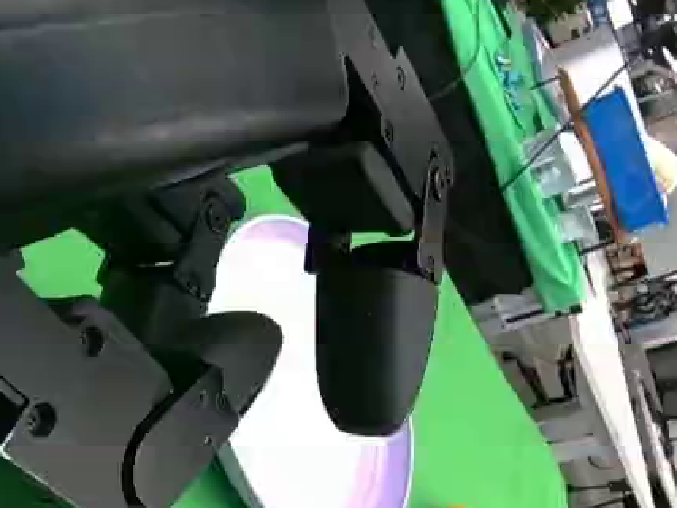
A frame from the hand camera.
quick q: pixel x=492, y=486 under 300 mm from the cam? No
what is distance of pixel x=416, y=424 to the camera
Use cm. The camera is 48.0 cm from pixel x=416, y=424.
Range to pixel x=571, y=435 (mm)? Depth: 1303 mm.
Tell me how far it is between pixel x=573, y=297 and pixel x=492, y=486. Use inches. That's roughly 20.3 in.
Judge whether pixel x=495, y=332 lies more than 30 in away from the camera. Yes
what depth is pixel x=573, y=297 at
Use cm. Its depth is about 101.3 cm.
